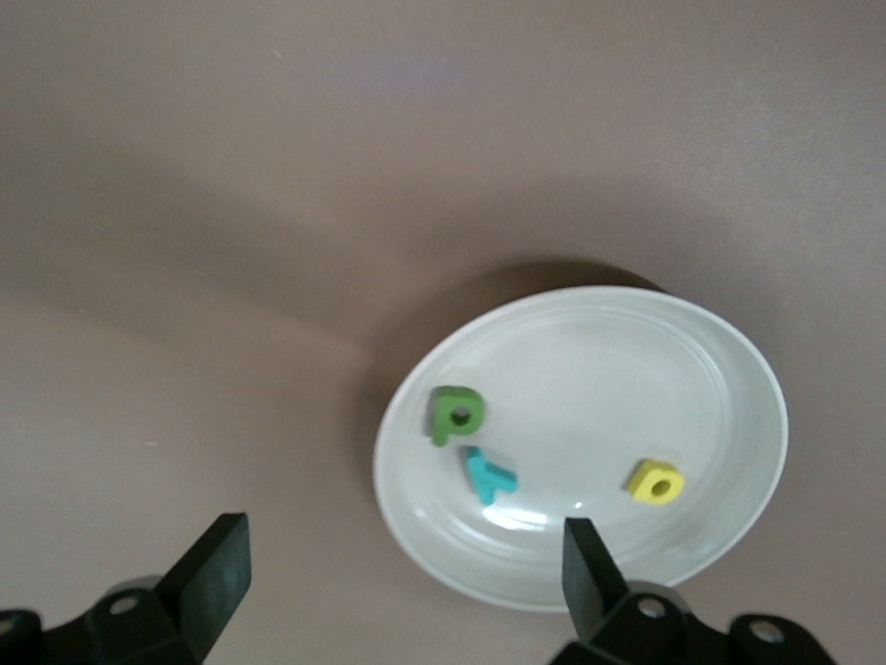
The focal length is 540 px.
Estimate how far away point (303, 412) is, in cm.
27.7
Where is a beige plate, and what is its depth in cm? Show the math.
Location: (719, 374)
Opposite edges: (375, 493), (784, 399)
Span in pixels = √((784 - 375)² + (493 - 399)²) = 420 px
Real span ≈ 19.7 cm
Depth = focal length · real span / span in pixels = 540 · 19.7 / 420 = 25.3 cm
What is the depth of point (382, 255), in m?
0.239
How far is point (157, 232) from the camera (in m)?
0.233
